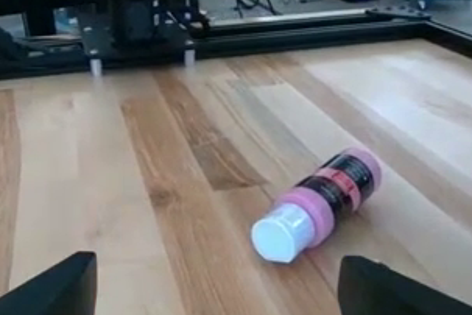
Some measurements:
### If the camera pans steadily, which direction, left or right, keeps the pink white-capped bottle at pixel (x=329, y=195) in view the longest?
Right.

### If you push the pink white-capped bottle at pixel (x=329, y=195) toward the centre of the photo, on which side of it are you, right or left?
Right.

